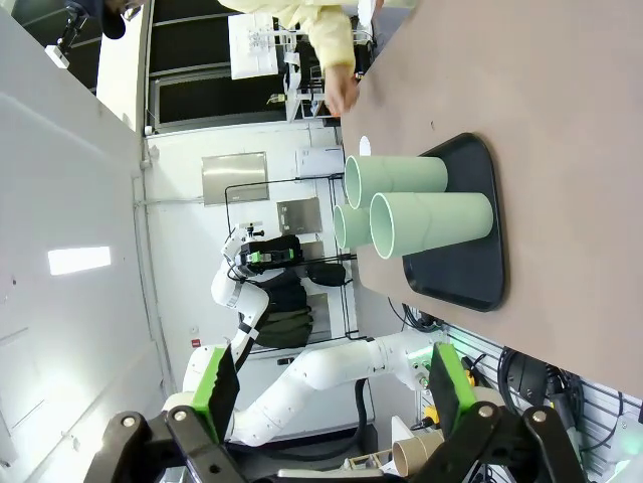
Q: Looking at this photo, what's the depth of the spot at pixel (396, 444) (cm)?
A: 69.1cm
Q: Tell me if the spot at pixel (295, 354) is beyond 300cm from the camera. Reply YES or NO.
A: YES
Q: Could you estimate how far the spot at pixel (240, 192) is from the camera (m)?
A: 4.147m
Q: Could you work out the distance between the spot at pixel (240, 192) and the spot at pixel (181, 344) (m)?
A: 1.939m
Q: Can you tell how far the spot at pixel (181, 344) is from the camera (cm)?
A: 406.2cm
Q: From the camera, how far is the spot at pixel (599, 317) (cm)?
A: 30.0cm
